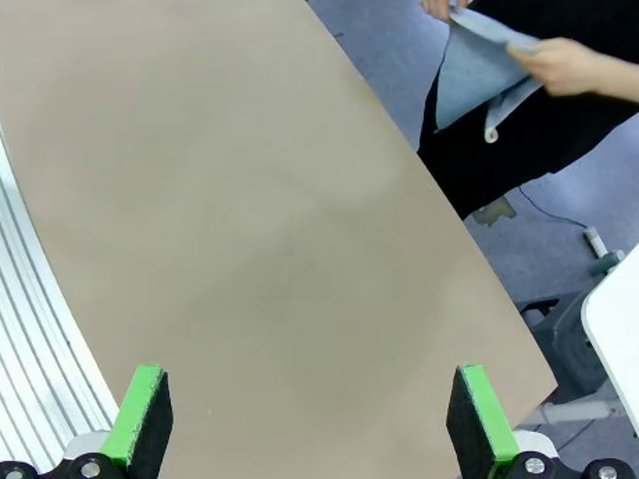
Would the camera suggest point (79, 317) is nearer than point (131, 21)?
Yes

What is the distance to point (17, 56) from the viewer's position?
720mm

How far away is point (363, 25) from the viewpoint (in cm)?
212.2

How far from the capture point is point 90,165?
0.691 meters

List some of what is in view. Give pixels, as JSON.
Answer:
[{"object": "towel", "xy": [472, 71]}]

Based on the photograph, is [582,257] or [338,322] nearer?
[338,322]

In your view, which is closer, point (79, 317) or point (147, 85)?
point (79, 317)

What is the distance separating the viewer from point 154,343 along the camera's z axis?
63.3cm

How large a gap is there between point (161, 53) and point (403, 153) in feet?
1.455

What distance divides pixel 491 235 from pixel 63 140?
1614 millimetres

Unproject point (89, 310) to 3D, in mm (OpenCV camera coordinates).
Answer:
(-309, 95, 625)

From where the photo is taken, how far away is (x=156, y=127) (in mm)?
737

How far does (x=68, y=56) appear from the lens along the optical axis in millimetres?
742

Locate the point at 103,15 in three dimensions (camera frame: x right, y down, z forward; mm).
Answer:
(-383, -404, 785)

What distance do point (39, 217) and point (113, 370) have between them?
0.810 ft

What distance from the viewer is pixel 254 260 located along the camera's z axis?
2.313 feet

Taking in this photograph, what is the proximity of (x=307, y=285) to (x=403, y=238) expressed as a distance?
0.174 metres

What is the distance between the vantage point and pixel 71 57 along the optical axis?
0.742m
